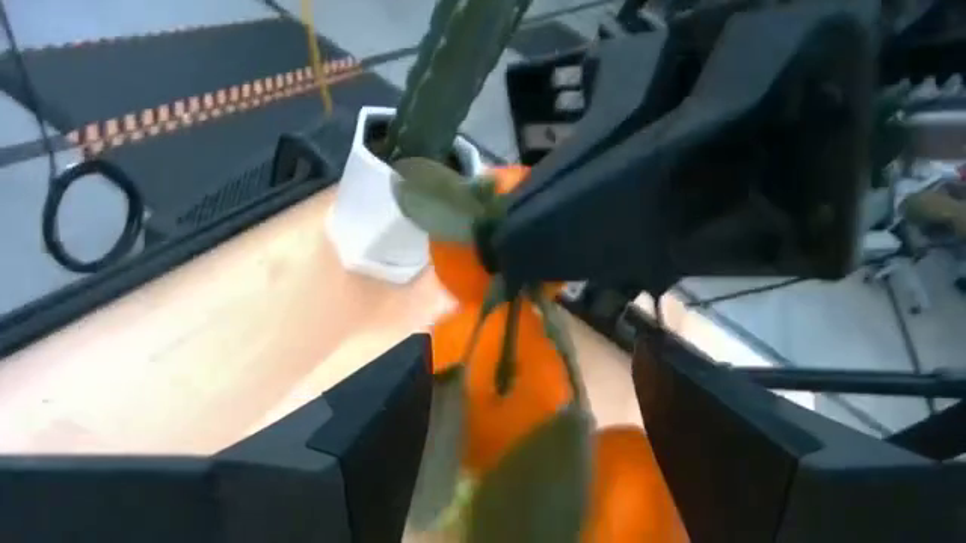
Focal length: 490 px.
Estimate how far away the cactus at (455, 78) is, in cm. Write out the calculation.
Actual span: about 5.8 cm
Edges: (417, 57), (479, 91)
Span in the image = sqrt((479 - 417)^2 + (91 - 57)^2) = 71 px
Depth = focal length * actual span / span in the image = 490 * 5.8 / 71 = 40.0 cm
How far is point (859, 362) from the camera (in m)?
2.660
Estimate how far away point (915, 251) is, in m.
3.551
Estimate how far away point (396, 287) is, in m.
0.540
